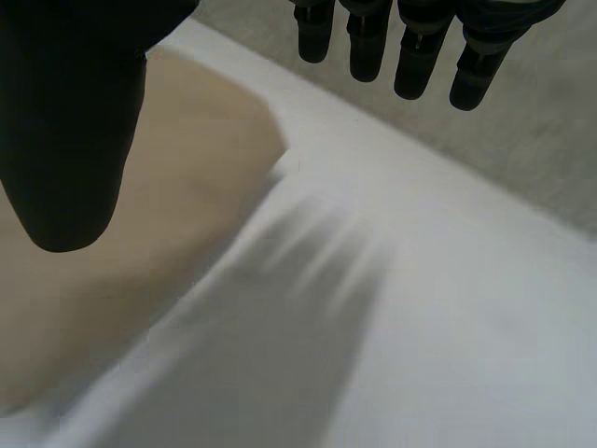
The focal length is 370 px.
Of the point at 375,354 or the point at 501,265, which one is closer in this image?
the point at 375,354

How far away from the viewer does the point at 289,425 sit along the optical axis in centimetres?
16.2

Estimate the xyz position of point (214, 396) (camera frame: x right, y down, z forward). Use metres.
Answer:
(-0.035, 0.076, 0.159)

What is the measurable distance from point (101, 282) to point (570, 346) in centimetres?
34.6

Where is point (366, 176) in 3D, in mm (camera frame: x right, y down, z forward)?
(79, -49, 412)

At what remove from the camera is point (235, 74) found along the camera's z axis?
53.5cm

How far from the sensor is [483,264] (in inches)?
13.81

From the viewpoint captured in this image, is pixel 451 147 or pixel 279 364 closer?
pixel 279 364

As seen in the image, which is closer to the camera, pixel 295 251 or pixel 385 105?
pixel 295 251

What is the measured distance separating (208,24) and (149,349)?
729 mm

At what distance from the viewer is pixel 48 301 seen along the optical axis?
16.4cm

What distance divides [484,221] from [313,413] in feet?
1.195

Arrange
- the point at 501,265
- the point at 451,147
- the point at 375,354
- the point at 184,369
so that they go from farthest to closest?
the point at 451,147 → the point at 501,265 → the point at 375,354 → the point at 184,369

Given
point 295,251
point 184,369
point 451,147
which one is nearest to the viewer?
point 184,369

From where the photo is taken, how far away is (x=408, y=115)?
62.9cm

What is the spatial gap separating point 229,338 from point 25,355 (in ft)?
0.278

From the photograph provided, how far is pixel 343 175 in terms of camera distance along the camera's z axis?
393mm

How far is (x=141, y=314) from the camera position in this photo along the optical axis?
178 millimetres

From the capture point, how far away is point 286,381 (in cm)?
17.8

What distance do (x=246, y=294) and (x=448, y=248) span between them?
8.71 inches

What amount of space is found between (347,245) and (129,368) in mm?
179

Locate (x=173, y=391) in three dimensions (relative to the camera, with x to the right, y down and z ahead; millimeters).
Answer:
(-52, 72, 154)

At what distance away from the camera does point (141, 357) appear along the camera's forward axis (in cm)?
16.0
